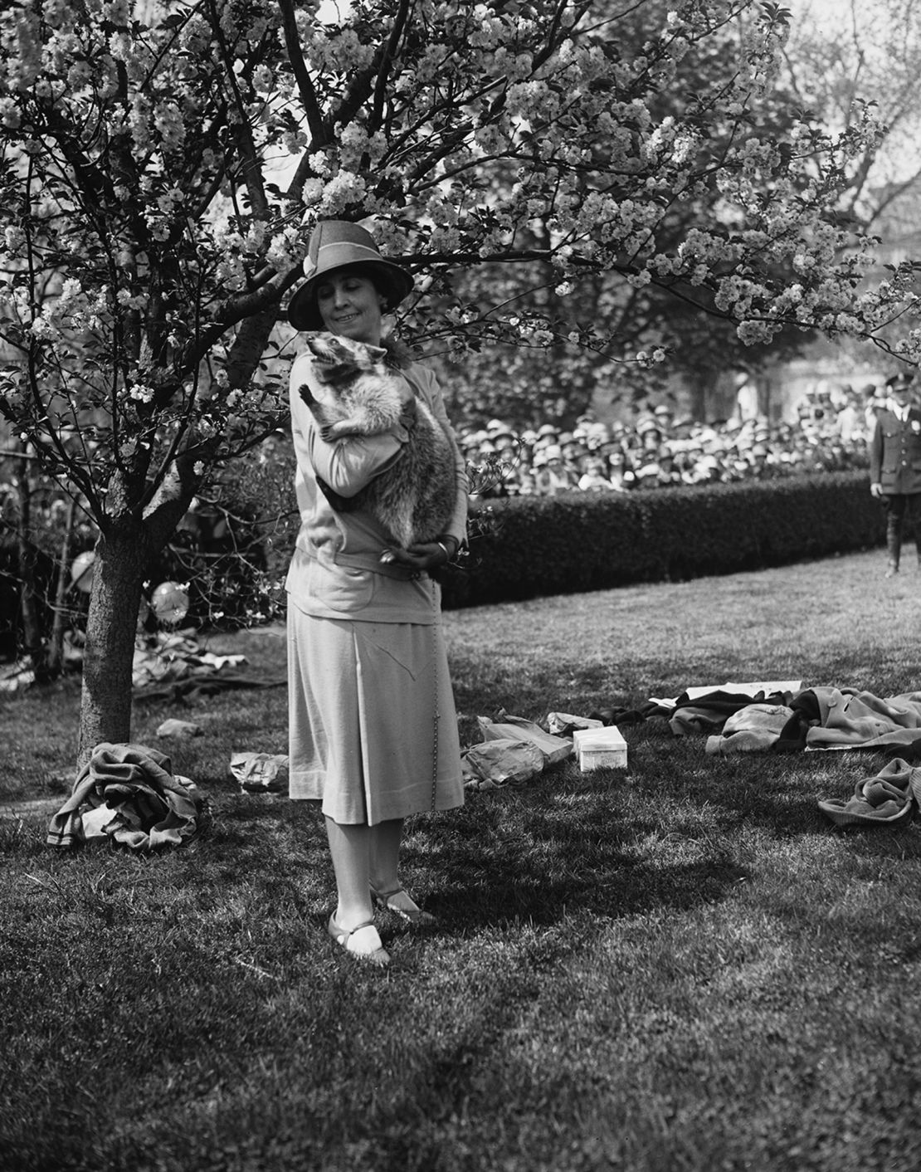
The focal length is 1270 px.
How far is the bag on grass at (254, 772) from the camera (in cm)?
582.0
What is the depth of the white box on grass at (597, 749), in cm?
566.0
